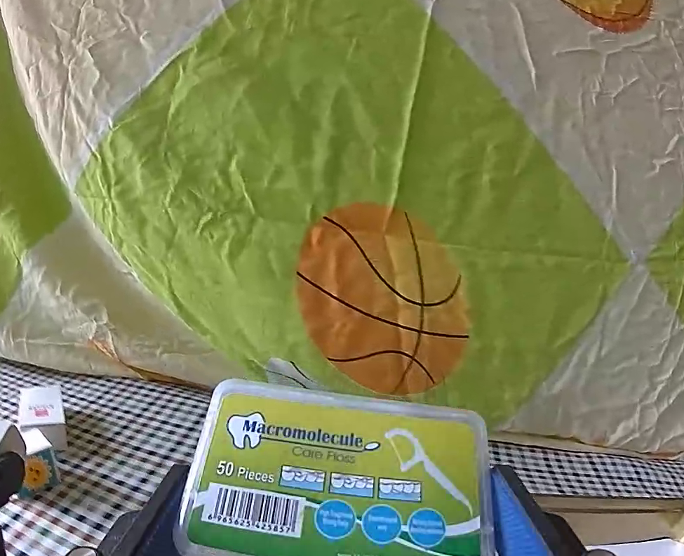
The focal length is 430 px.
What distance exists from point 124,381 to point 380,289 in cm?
28.3

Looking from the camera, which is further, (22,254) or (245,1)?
(22,254)

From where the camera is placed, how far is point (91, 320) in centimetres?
38.8

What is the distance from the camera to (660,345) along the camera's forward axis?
0.355 metres

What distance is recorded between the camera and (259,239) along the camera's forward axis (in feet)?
1.164

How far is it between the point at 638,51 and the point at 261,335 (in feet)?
1.574

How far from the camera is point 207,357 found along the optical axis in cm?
40.1

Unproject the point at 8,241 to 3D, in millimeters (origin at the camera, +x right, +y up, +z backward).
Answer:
(-361, 58, -368)

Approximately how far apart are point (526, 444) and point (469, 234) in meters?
0.222

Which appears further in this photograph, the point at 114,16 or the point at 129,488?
the point at 114,16

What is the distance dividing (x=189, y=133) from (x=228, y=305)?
0.510 ft

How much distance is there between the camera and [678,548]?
213 millimetres

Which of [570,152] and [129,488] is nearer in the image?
[129,488]

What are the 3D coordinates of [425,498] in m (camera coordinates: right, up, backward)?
(0.020, -0.052, -0.092)

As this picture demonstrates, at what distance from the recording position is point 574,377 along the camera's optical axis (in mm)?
363

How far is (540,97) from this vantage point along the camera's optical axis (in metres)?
0.334

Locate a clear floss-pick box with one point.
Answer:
(338, 478)

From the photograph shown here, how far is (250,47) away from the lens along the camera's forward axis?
33.2 cm
